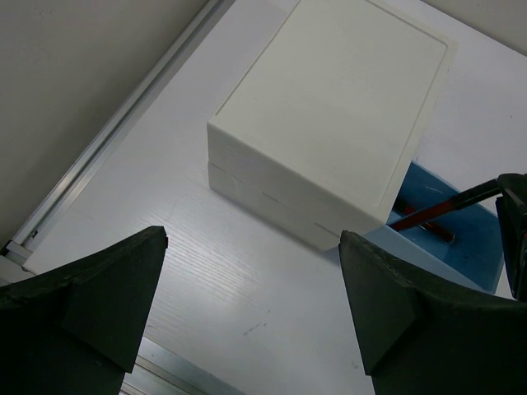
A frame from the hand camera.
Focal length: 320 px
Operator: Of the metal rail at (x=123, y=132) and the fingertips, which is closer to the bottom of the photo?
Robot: The fingertips
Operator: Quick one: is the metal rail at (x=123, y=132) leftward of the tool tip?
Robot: Yes
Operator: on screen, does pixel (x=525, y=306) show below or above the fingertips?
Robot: Below
